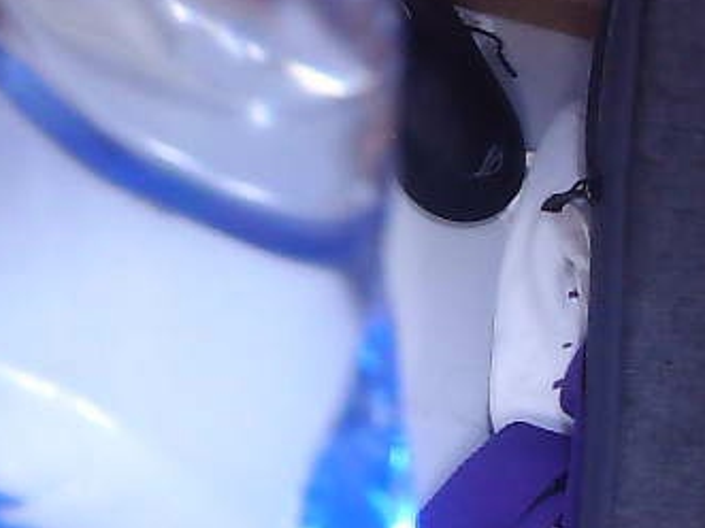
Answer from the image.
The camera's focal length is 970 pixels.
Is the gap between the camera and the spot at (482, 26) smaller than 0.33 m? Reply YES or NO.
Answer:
NO
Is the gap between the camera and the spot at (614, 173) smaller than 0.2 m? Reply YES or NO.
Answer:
NO
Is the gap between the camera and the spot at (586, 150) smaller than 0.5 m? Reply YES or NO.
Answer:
YES
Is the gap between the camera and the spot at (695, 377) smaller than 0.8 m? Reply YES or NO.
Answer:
YES
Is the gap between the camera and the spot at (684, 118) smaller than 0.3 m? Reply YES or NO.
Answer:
NO
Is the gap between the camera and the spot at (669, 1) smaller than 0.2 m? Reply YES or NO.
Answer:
NO
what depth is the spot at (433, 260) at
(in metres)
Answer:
0.47 m
